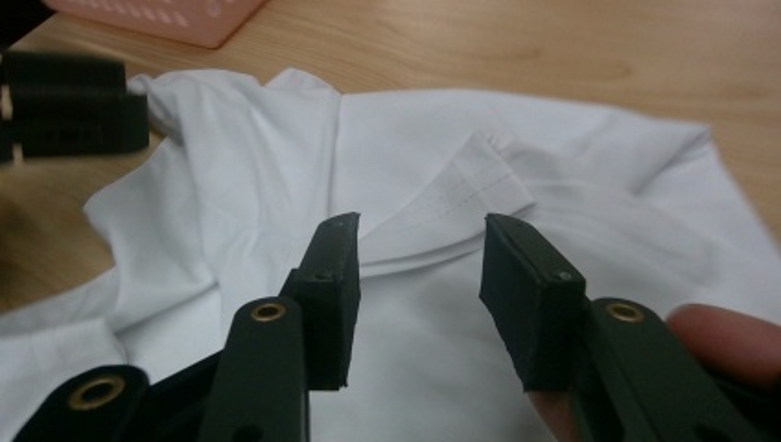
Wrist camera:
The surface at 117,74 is 0.047 metres above the table.
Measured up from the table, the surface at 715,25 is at 0.000 metres.
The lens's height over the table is 0.141 metres.
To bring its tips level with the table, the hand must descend 0.041 metres.
